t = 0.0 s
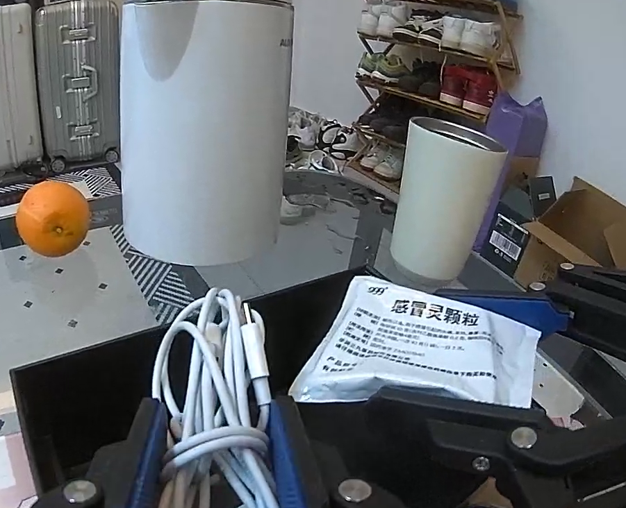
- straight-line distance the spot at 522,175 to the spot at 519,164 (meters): 0.04
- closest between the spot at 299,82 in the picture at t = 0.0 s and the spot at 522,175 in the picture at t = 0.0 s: spot at 522,175 in the picture at t = 0.0 s
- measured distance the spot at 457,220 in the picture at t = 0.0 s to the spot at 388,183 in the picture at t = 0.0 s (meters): 1.55
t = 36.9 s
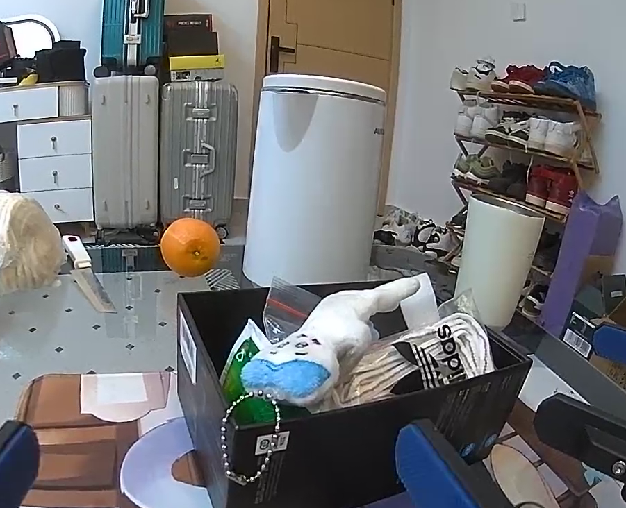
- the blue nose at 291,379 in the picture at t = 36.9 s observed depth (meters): 0.15
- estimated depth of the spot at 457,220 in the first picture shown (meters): 0.33
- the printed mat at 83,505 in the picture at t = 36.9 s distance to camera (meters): 0.16
